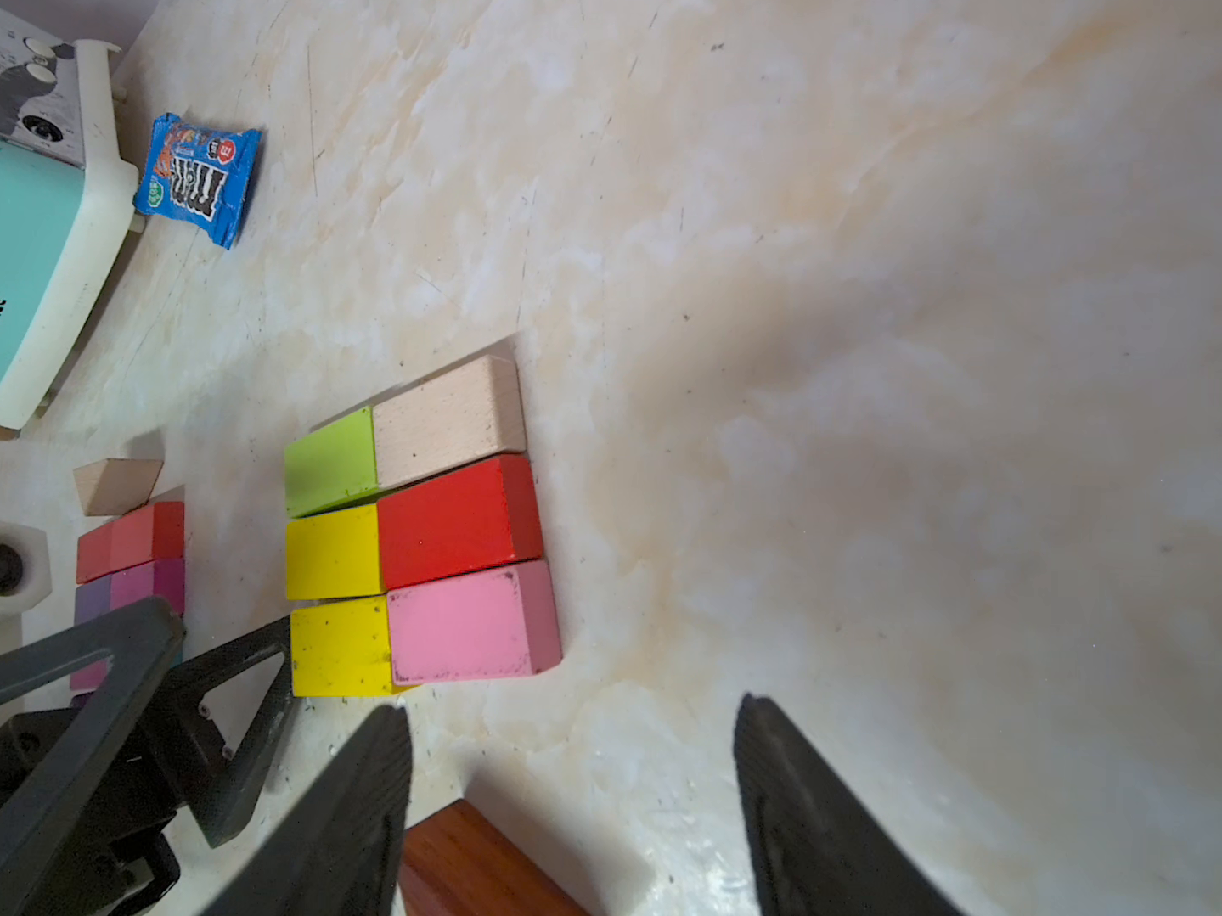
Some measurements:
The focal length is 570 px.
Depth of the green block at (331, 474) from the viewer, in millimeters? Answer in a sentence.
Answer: From where the picture was taken, the green block at (331, 474) is about 228 millimeters away.
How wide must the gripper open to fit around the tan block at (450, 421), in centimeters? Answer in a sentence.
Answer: From the image, the width of the tan block at (450, 421) is estimated at 3.1 centimeters.
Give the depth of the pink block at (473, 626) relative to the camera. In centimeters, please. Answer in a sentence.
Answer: From the lens, the pink block at (473, 626) is about 17.6 centimeters away.
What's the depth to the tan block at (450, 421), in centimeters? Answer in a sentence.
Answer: The range from the camera to the tan block at (450, 421) is 19.4 centimeters.
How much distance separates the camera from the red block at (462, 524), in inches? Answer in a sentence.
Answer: In camera coordinates, the red block at (462, 524) has a depth of 7.2 inches.
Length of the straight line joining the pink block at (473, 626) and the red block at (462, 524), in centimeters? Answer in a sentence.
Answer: As the crow flies, the pink block at (473, 626) to the red block at (462, 524) is 3.0 centimeters.
